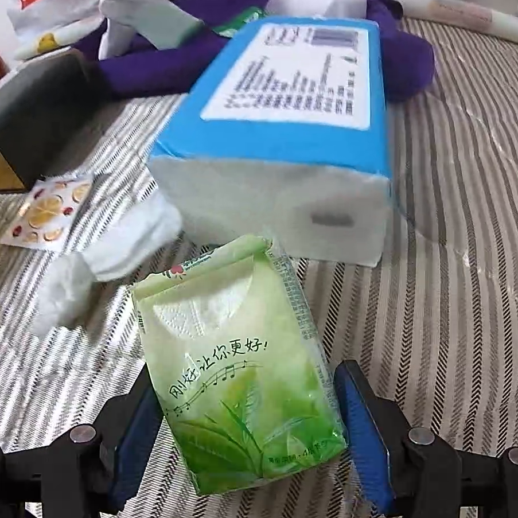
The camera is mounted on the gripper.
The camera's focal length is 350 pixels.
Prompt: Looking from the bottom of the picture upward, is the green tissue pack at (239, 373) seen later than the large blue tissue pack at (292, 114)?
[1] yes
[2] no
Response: [2]

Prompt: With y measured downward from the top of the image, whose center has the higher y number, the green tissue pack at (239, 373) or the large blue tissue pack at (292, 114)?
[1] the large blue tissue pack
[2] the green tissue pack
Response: [2]

